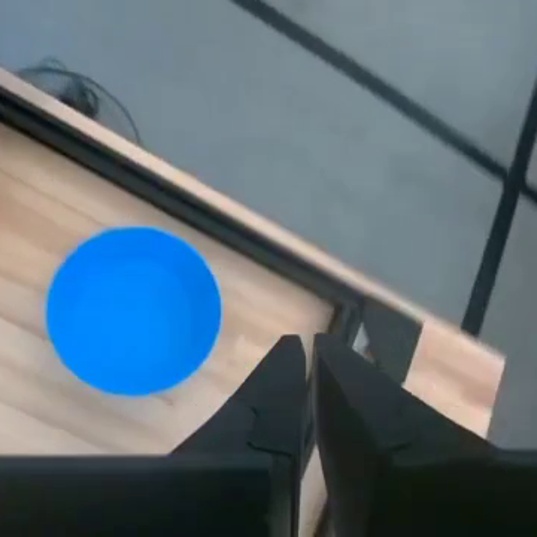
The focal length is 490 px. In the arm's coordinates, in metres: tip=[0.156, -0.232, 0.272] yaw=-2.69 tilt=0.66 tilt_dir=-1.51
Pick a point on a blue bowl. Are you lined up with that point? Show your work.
Blue bowl: at (134, 303)
Where the gripper would land if lowered vertically: (179, 379)
Gap right in the picture ≈ -0.033 m
Gap up in the picture ≈ 0.058 m
Picture right, in the arm's axes = (cos(yaw), sin(yaw)) = (cos(-2.69), sin(-2.69)) = (-0.900, -0.436)
Picture up, in the arm's axes = (-sin(yaw), cos(yaw)) = (0.436, -0.900)
Move = gap right × picture right + gap up × picture up = -0.033 × (-0.900, -0.436) + 0.058 × (0.436, -0.900) = (0.055, -0.038) m
Goal = tip + move = (0.156, -0.232) + (0.055, -0.038) = (0.211, -0.270) m
Length of the move = √(0.055² + (-0.038)²) = 0.067 m
Lined up (within 0.02 m)? 0.067 ≥ 0.02, so no
